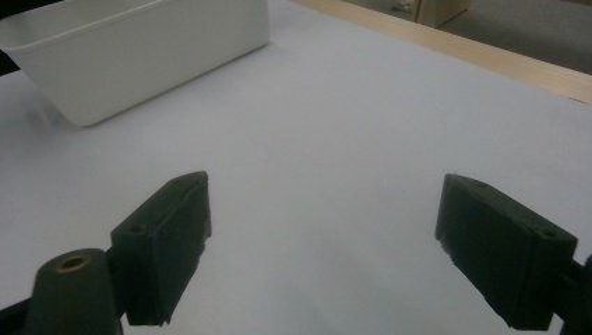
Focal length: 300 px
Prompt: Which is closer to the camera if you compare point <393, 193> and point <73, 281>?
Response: point <73, 281>

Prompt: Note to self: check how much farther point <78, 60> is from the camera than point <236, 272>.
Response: 7.8cm

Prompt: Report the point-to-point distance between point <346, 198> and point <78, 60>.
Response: 27.8cm

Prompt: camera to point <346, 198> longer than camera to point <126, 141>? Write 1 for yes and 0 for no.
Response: 0

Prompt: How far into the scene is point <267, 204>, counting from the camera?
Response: 24.0cm

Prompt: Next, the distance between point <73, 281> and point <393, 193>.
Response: 21.4cm

